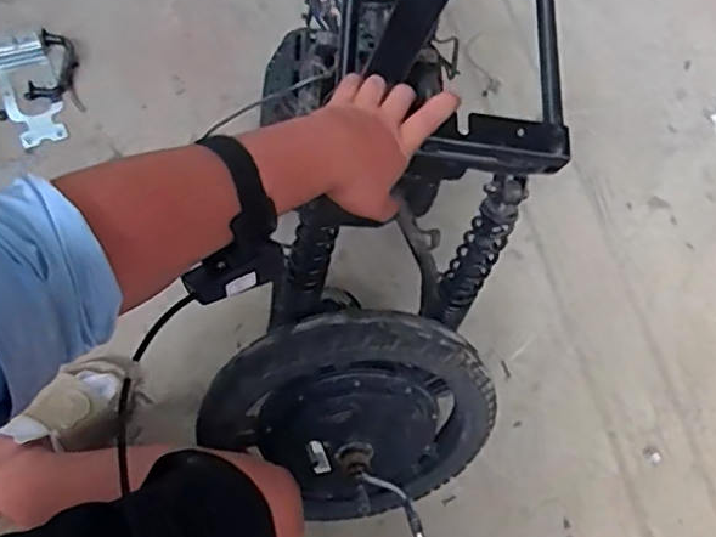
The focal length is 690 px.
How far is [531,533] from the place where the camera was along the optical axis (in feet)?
3.43

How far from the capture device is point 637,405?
1.16m

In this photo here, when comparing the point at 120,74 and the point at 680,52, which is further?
the point at 680,52

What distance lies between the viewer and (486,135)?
2.057 feet

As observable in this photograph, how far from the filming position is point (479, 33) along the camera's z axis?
1.48 meters

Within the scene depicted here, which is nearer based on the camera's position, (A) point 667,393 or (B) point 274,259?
(B) point 274,259

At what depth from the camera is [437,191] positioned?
3.942ft

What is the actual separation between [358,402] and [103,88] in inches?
32.84

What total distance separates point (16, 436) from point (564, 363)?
83.4 centimetres

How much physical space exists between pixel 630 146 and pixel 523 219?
0.32 metres

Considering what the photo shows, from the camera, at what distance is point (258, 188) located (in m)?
0.45

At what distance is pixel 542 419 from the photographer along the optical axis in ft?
3.66

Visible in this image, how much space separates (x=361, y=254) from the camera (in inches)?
47.92

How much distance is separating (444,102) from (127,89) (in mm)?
908

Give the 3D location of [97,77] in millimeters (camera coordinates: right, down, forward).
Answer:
(-486, -358, 1272)

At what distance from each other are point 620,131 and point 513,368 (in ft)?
1.90

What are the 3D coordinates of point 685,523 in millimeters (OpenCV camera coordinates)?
(499, 389, 1075)

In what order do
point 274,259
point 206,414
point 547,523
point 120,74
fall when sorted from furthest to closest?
point 120,74, point 547,523, point 206,414, point 274,259

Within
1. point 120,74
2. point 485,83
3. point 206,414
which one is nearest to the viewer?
point 206,414

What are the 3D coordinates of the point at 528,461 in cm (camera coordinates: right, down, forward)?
(26.4, 30.0, 108.6)

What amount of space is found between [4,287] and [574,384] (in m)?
1.00

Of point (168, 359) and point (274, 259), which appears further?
point (168, 359)

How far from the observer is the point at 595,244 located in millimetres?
1269
